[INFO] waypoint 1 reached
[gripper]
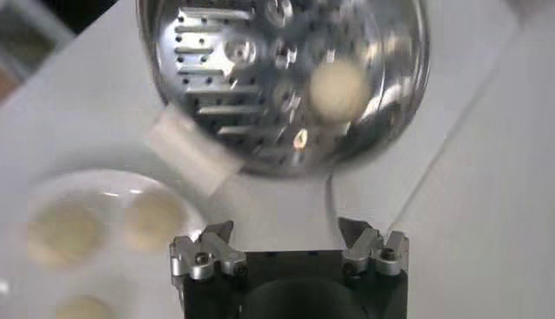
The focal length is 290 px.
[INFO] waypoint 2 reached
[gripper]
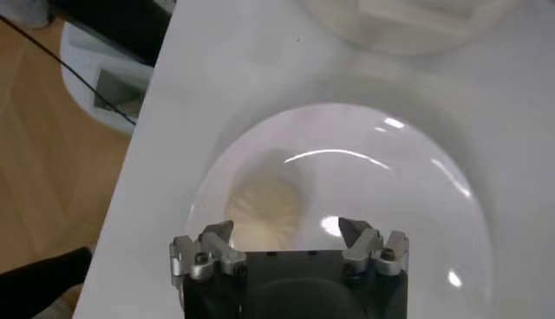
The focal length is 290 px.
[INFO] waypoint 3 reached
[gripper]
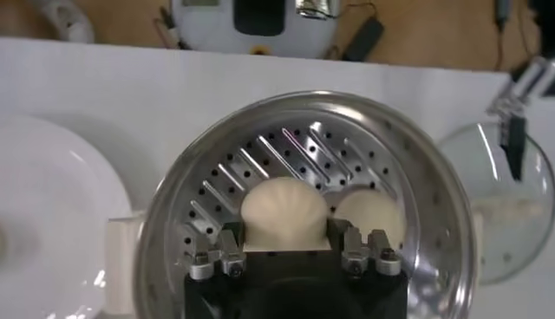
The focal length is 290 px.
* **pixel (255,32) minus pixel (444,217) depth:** 0.654 m
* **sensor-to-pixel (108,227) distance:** 0.242 m
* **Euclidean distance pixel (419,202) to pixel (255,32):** 0.822 m
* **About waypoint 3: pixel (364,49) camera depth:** 1.217 m
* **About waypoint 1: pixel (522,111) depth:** 0.663 m
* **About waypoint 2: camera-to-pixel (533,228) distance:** 0.319 m
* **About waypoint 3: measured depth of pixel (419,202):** 0.315 m
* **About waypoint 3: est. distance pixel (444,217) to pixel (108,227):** 0.316 m
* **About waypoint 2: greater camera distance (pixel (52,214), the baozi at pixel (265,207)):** pixel (52,214)
